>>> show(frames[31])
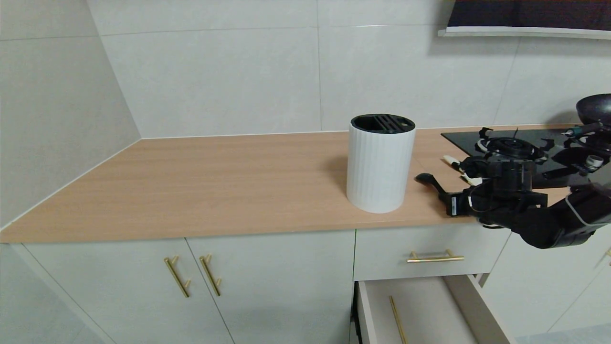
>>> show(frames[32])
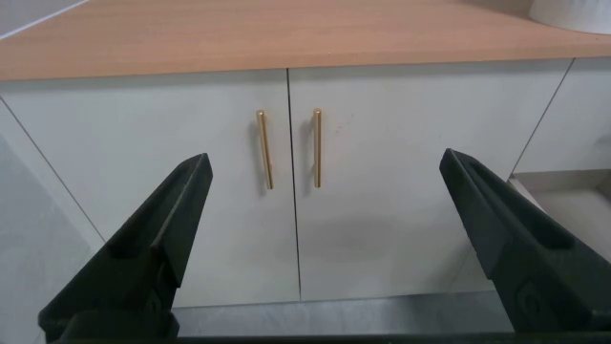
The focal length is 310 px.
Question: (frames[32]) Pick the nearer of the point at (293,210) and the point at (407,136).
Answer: the point at (407,136)

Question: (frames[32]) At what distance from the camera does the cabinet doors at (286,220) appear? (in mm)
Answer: approximately 551 millimeters

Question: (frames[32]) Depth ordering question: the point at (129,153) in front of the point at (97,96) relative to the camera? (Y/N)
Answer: N

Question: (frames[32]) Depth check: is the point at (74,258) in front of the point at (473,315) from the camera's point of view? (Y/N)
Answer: Y

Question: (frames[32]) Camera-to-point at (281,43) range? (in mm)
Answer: approximately 358 millimeters

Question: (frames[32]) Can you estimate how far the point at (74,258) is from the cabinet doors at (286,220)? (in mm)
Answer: approximately 379 millimeters

